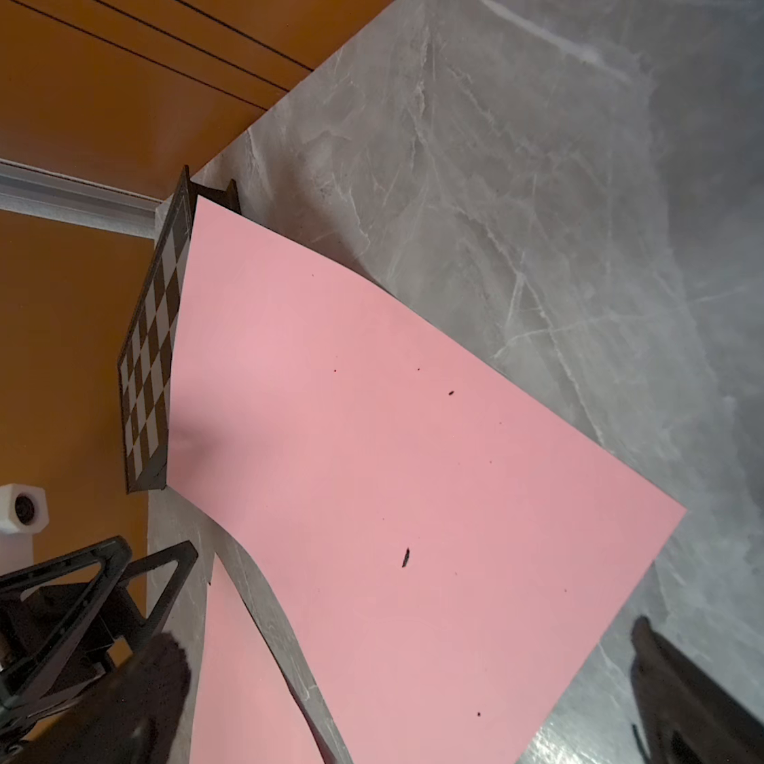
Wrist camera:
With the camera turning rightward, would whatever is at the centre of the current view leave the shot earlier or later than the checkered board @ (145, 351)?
Later.
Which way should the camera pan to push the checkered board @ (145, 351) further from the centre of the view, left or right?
Right.
